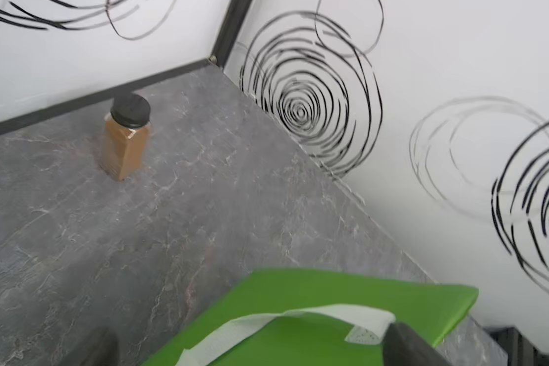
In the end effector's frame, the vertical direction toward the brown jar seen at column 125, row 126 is down.
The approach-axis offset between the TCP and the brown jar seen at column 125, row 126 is 286 mm.
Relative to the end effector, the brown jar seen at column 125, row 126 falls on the left.
